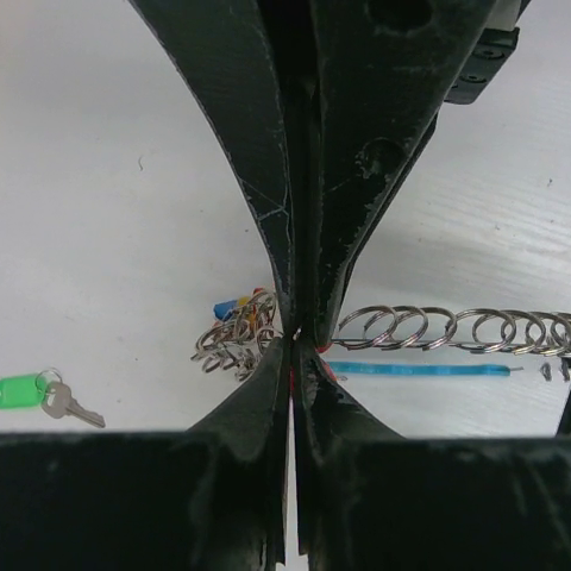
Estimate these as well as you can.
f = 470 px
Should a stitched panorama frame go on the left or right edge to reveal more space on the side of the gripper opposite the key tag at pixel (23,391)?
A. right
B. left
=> A. right
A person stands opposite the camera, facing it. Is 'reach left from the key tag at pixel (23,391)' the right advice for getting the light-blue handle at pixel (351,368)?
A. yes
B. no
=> A. yes
